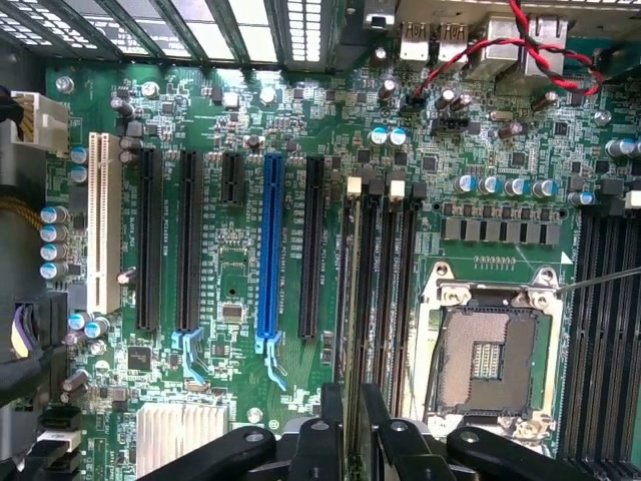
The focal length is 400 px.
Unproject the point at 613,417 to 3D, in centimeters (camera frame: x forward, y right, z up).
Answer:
(21.1, 15.9, -9.3)

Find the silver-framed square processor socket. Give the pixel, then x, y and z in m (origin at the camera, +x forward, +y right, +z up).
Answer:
[490,361], at (0.209, 0.091, -0.062)

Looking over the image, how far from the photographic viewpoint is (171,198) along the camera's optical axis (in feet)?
0.656

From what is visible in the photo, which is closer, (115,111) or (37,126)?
(37,126)

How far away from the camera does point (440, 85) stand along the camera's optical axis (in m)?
0.198

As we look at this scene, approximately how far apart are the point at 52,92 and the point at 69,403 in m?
0.159

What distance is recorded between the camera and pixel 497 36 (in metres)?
0.169

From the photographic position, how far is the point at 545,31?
0.168 metres

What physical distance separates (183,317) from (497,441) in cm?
15.4

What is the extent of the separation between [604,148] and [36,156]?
0.289 meters

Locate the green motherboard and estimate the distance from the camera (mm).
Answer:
(331,119), 199 mm

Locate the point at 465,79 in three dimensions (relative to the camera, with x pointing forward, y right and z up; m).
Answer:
(0.198, 0.073, 0.084)

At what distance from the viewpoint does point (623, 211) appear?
188 mm

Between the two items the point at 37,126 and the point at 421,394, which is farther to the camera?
the point at 421,394

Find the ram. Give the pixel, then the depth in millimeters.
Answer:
(351, 302), 202 millimeters

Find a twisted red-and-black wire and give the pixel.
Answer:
(543, 62)

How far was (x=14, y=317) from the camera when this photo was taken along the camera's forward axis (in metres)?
0.187

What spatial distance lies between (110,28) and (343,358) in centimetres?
18.6

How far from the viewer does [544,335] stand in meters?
0.210

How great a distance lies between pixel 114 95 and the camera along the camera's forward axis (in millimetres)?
195
